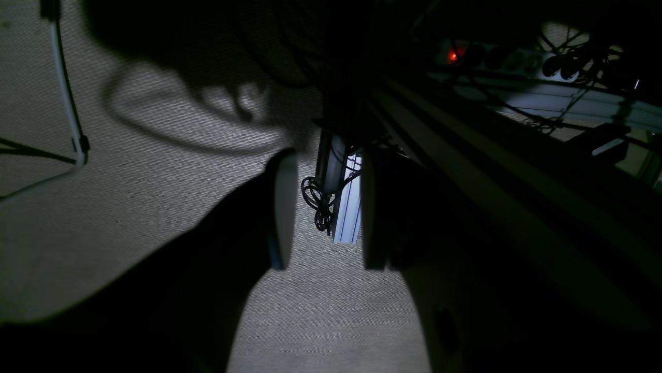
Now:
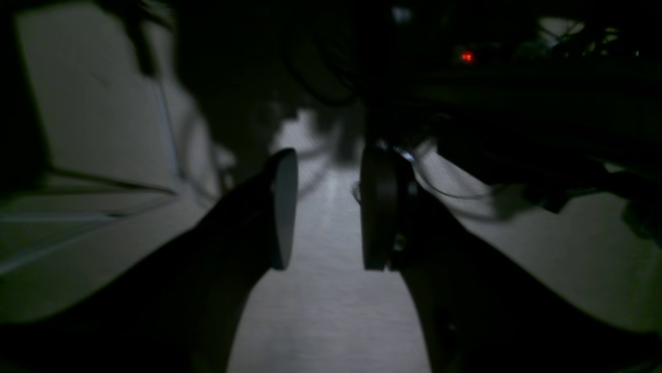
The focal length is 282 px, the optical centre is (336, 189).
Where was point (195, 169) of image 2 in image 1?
[105, 136]
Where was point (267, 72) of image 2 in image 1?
[199, 26]
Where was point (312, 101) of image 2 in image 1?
[257, 73]
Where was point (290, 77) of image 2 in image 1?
[230, 38]
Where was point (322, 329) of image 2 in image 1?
[254, 318]
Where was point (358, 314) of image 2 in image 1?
[293, 307]
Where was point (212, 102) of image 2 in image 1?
[124, 54]
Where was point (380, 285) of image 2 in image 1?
[319, 282]
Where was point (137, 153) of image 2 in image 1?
[25, 106]
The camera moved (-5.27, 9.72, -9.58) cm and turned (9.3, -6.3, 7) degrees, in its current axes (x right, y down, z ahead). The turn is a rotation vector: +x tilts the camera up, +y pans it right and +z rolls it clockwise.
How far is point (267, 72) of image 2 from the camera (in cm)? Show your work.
Match in image 1: (199, 26)
Lens distortion: small
Corrected for the turn = (199, 26) rotated by (-9.3, 6.3, -7) degrees = (229, 102)
Shift in x = 229 - 267 = -38 px
Pixels from centre = 229 - 336 = -107 px
Depth = (focal length × move right - pixels from centre × move ahead) / shift = (282 × (-5.27) - (-107) × (-9.58)) / (-38) = (-1486.14 - 1025.06) / (-38) = -2511.2 / (-38) = 66.1 cm
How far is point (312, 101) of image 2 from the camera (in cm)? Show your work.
Match in image 1: (257, 73)
Lens distortion: small
Corrected for the turn = (257, 73) rotated by (-9.3, 6.3, -7) degrees = (283, 133)
Shift in y = 133 - 101 = 32 px
Pixels from centre = 133 - 189 = -56 px
Depth = (focal length × move down - pixels from centre × move ahead) / shift = (282 × 9.72 - (-56) × (-9.58)) / 32 = (2741.04 - 536.48) / 32 = 2204.56 / 32 = 68.9 cm
